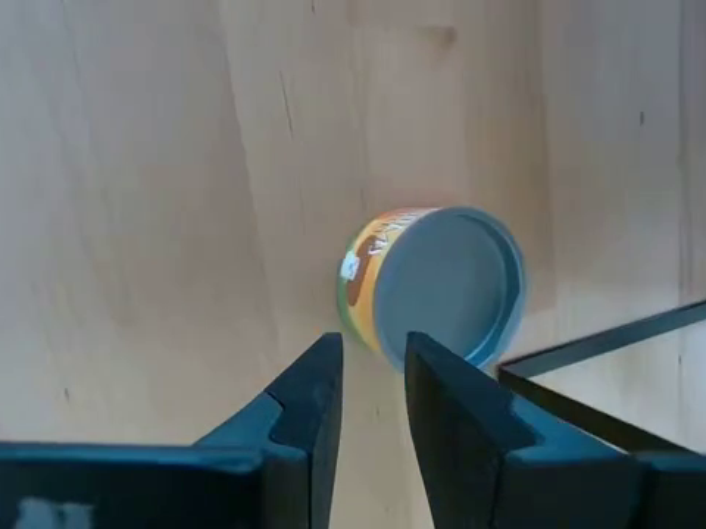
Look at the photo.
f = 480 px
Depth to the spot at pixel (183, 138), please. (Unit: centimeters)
15.8 cm.
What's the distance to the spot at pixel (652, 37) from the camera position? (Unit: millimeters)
251 mm.
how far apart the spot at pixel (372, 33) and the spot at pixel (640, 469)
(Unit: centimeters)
18.1 cm.
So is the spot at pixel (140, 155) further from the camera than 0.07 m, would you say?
Yes.
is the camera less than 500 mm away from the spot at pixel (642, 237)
Yes.
